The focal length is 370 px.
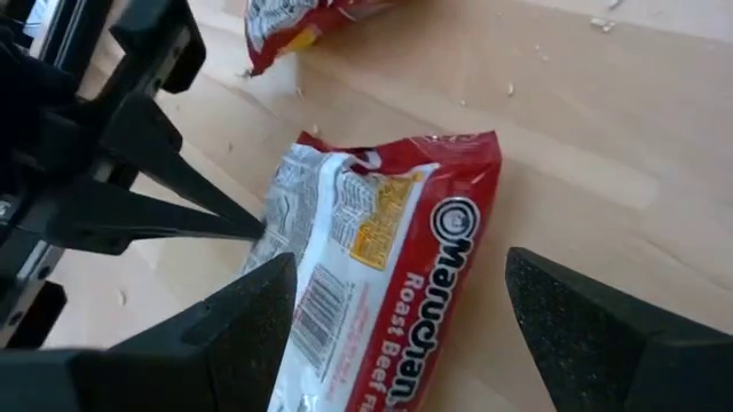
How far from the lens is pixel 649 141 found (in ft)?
0.413

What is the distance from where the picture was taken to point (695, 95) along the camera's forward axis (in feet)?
0.398

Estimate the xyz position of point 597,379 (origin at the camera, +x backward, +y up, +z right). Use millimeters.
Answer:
(-71, -33, 44)

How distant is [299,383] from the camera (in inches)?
5.50

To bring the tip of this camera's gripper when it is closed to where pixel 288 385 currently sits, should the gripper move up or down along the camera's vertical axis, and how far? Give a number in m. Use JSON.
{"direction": "down", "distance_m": 0.050}

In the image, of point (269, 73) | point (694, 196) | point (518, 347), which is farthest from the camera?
point (269, 73)

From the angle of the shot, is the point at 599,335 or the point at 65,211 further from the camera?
the point at 65,211

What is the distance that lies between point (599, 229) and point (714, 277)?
0.033m

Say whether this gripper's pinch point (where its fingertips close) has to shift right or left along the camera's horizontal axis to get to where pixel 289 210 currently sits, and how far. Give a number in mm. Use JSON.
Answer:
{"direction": "left", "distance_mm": 46}

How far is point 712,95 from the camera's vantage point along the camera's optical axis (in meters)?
0.119

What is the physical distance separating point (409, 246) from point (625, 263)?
0.242ft

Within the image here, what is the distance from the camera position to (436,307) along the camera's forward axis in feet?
0.410

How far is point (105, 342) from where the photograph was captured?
0.945 ft

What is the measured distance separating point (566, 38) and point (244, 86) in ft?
0.617

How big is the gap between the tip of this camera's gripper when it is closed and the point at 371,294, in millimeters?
23

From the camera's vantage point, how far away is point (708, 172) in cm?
11.7

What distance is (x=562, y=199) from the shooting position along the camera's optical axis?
137 mm

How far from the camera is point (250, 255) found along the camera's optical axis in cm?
19.8

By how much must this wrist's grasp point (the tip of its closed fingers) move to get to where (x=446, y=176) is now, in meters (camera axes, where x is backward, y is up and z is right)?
(-0.015, 0.029, 0.016)

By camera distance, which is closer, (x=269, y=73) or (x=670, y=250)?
(x=670, y=250)

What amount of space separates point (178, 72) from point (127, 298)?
0.179 meters

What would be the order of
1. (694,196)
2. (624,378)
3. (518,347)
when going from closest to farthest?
(624,378) < (694,196) < (518,347)

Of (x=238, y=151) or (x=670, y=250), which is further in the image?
(x=238, y=151)

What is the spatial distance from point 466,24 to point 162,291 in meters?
0.254

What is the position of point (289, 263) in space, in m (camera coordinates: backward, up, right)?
(-0.097, -0.015, -0.020)

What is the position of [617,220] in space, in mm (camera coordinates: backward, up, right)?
(-127, -4, 87)

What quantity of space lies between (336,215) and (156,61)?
0.119 m
